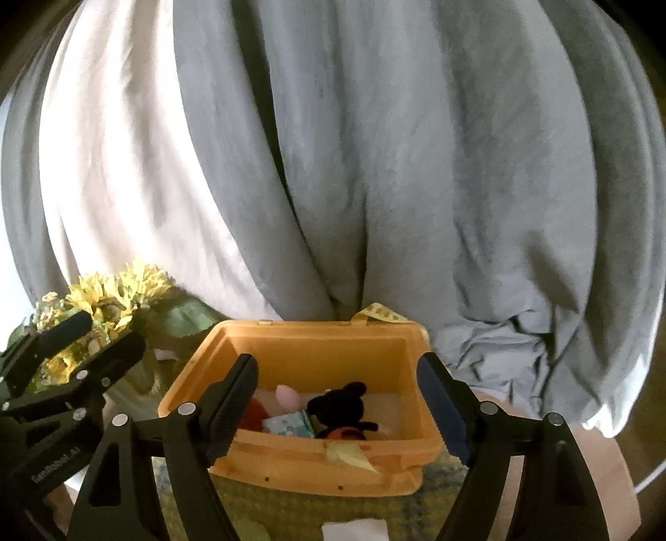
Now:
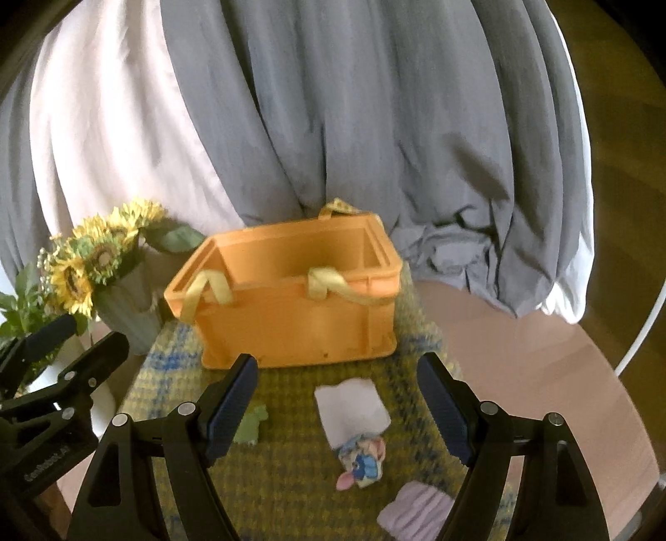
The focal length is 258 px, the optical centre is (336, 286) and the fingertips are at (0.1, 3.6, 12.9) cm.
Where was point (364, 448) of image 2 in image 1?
out of view
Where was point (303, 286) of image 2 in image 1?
[321, 456]
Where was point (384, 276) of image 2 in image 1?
[419, 453]
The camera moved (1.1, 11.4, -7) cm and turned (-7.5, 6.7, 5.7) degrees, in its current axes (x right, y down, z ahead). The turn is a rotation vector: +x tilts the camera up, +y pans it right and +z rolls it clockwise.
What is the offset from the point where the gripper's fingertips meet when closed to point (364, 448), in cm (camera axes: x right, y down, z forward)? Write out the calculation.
Match in image 1: out of view, so can't triangulate
Depth by eye ≈ 20.6 cm
Right of the camera ≈ 2.6 cm
Down from the camera ≈ 15.2 cm
Offset = (right, down, depth) - fingertips = (2.6, 15.2, 20.6) - (0.1, 3.6, 12.9) = (2.5, 11.6, 7.7) cm
Between the fingers? no
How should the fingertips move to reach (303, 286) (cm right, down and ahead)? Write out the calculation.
Match in image 1: (321, 456)
Lens distortion: too large to triangulate
Depth by eye ≈ 26.6 cm
Right of the camera = (x - centre x) · depth / focal length = (303 - 336) · 26.6 / 258 = -3.4 cm
Down from the camera = (y - centre y) · depth / focal length = (286 - 286) · 26.6 / 258 = 0.0 cm
Offset = (right, down, depth) - fingertips = (-3.4, 0.0, 26.6) - (0.1, 3.6, 12.9) = (-3.5, -3.6, 13.7) cm
Between the fingers? no
